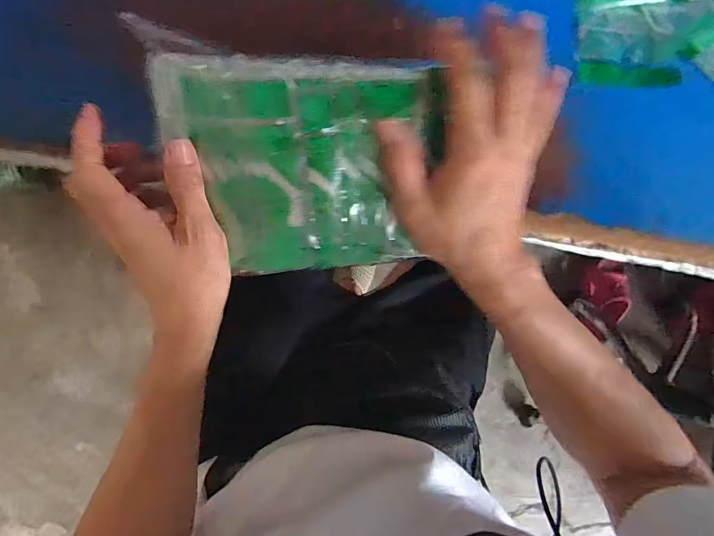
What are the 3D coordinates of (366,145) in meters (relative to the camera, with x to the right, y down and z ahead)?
(0.006, -0.082, 0.264)

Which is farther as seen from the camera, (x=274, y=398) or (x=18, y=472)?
(x=18, y=472)

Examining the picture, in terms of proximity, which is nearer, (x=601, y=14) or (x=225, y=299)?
(x=225, y=299)

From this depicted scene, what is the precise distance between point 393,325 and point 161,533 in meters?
0.346

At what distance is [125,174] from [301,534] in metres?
0.293

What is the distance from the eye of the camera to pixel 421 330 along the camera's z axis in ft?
1.913

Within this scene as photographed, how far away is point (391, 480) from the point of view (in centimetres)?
34.6

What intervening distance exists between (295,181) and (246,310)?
0.712 feet

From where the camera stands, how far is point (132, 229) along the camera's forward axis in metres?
0.237

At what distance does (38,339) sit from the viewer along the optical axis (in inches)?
39.22

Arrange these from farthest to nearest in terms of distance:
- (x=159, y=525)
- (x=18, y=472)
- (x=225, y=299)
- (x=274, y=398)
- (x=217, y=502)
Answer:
(x=18, y=472)
(x=274, y=398)
(x=217, y=502)
(x=159, y=525)
(x=225, y=299)

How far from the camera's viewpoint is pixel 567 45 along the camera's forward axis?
1.269 feet

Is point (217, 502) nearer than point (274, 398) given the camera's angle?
Yes

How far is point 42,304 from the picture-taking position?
3.255 ft

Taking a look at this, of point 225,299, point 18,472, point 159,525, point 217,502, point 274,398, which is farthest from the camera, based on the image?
point 18,472

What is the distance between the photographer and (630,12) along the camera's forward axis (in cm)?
38.4

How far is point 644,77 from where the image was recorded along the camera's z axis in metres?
0.407

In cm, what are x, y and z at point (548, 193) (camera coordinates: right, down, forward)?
(17.8, -7.0, 37.7)

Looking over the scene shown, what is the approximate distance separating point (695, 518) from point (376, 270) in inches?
32.16

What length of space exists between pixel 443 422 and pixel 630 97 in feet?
1.298

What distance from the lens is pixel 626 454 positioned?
32.6cm

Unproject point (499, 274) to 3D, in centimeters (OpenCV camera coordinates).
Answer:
(9.9, 0.4, 28.4)

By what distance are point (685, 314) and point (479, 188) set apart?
126.0 centimetres
